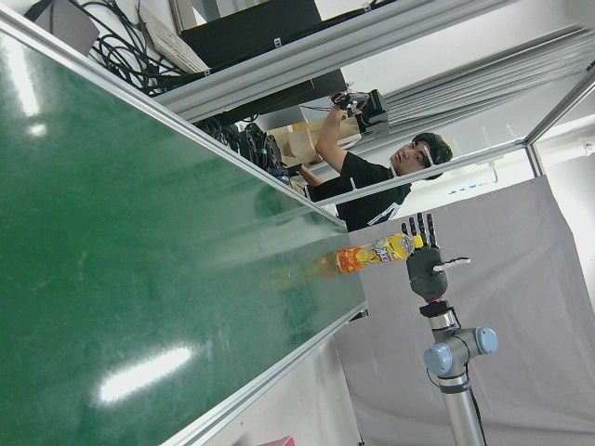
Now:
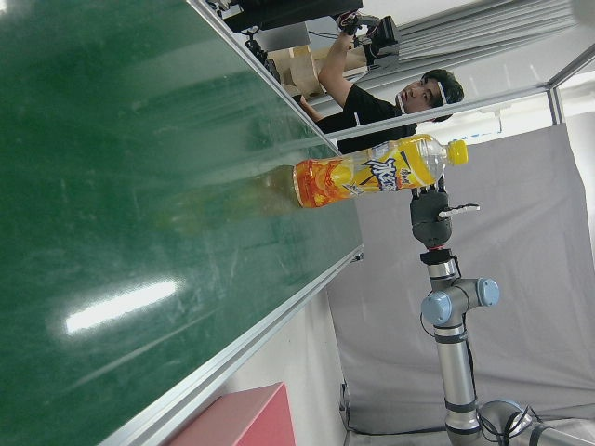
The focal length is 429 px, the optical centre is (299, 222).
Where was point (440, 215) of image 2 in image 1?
[434, 269]
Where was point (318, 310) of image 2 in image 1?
[329, 369]
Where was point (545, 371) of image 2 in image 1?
[559, 417]
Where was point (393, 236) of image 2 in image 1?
[396, 290]
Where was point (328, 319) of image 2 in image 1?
[340, 376]
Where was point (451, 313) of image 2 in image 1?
[452, 363]
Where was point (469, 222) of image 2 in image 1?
[466, 273]
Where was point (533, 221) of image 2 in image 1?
[527, 268]
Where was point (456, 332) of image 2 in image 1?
[460, 381]
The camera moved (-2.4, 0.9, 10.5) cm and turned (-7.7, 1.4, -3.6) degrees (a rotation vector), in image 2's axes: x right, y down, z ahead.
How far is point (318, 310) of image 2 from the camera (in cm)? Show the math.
In image 1: (329, 369)
Lens distortion: small
With the camera's turn undone = (329, 369) rotated by (7.7, -1.4, 3.6) degrees = (310, 308)
Parallax in x = 310 - 318 = -8 px, too small to triangulate
Depth ≈ 147.6 cm
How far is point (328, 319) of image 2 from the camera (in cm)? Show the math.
In image 1: (340, 376)
Lens distortion: small
With the camera's turn undone = (340, 376) rotated by (7.7, -1.4, 3.6) degrees = (320, 315)
Parallax in x = 320 - 328 = -8 px, too small to triangulate
Depth ≈ 162.4 cm
